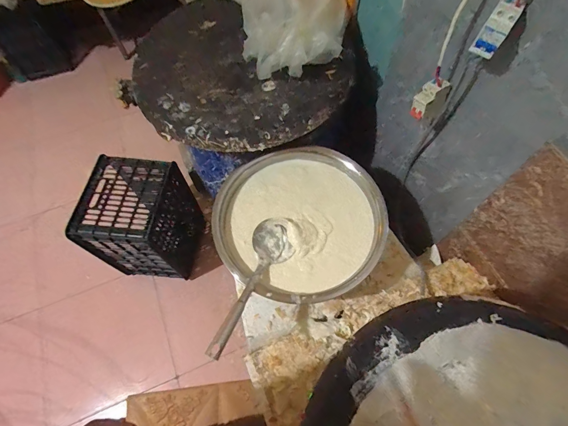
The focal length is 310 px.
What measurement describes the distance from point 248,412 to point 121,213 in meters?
0.867

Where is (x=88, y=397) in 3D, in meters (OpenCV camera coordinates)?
(-0.735, 0.696, 1.181)

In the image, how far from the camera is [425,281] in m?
0.823

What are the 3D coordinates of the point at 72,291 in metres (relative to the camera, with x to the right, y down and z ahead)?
(-0.990, 0.365, 1.467)

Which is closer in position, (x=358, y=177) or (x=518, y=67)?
(x=518, y=67)

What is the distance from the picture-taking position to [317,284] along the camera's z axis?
0.718 metres

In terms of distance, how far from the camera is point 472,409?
0.441 meters

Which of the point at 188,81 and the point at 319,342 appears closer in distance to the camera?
the point at 319,342

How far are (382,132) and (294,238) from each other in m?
0.503

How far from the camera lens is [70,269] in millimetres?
1487

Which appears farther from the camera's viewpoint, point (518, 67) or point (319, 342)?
point (319, 342)

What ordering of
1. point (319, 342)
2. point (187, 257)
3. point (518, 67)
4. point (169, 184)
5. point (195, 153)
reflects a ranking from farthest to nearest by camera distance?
1. point (187, 257)
2. point (169, 184)
3. point (195, 153)
4. point (319, 342)
5. point (518, 67)

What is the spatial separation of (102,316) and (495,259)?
147.0cm

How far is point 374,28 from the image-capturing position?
3.054ft

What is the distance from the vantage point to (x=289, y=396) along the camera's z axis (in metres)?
0.710

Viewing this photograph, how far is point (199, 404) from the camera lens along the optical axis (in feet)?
3.977

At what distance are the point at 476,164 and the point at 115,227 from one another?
41.97 inches

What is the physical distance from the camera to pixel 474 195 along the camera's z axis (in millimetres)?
770

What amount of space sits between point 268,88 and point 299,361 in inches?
28.06

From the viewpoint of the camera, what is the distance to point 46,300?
141.6 centimetres

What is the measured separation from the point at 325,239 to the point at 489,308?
1.198 ft

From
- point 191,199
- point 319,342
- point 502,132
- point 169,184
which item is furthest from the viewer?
point 191,199

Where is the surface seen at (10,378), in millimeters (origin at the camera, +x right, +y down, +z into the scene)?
(-1005, 609, 1153)
